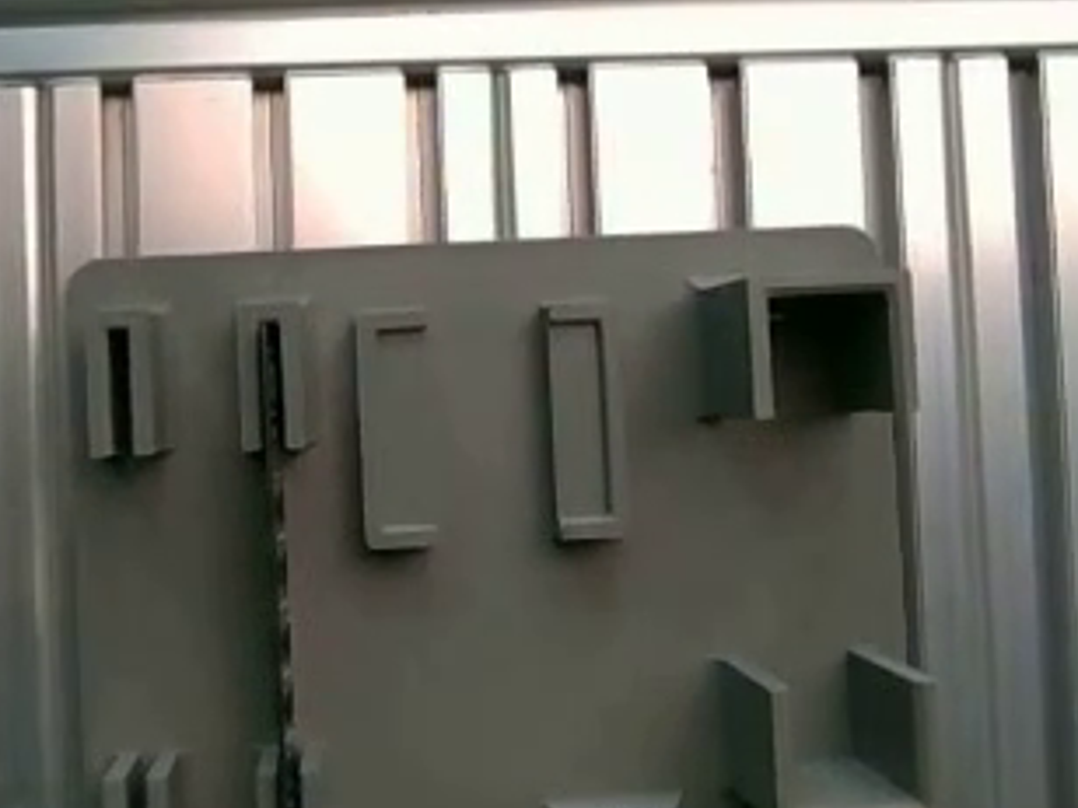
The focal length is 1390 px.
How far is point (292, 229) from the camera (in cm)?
36.2
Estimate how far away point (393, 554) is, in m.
0.35
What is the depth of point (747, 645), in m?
0.35
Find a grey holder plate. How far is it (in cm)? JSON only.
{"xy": [596, 564], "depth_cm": 34.9}
